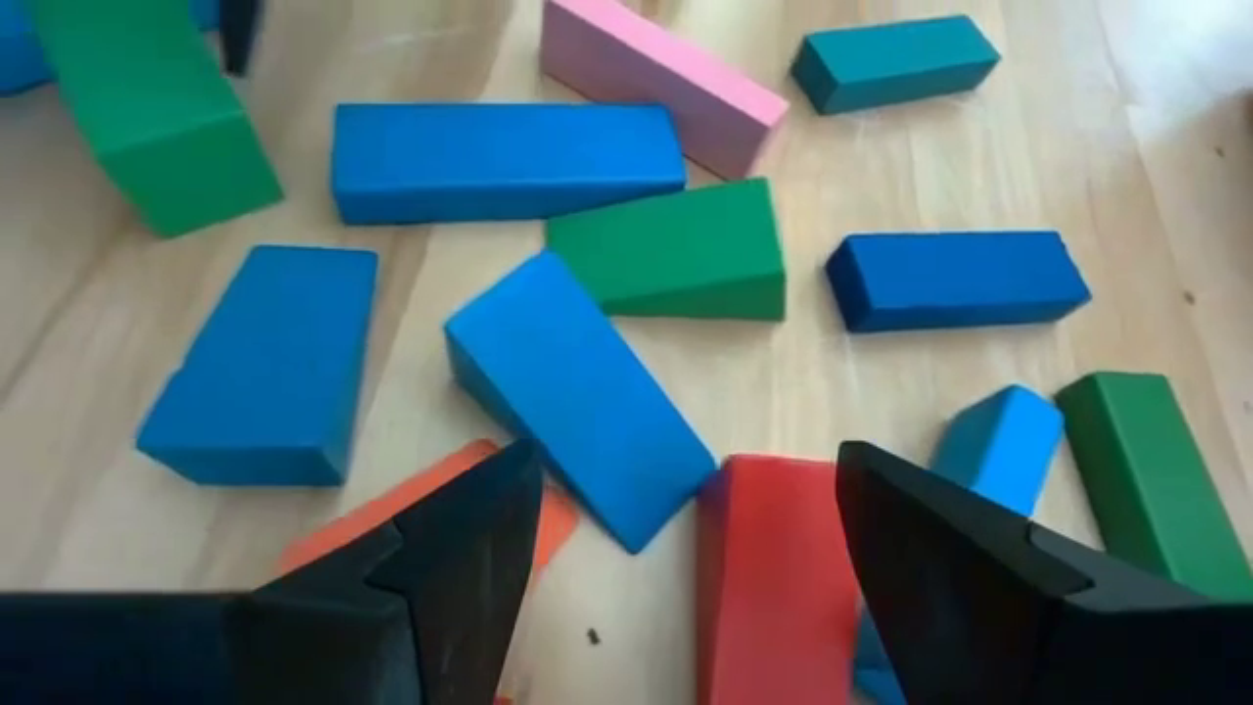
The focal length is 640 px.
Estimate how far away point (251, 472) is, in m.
0.121
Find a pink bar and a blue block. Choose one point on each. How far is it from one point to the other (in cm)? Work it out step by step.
Pink bar: at (611, 55), depth: about 18.0 cm
Blue block: at (551, 371), depth: about 13.4 cm
Gap in the image plane: about 8.9 cm
Depth gap = 18.0 - 13.4 = 4.6 cm
Distance = sqrt(gap in the image plane^2 + depth gap^2) = sqrt(8.9^2 + 4.6^2) = 10.0 cm
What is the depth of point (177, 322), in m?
0.143
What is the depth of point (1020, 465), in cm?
13.8
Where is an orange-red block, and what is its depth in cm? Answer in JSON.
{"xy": [776, 584], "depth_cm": 12.3}
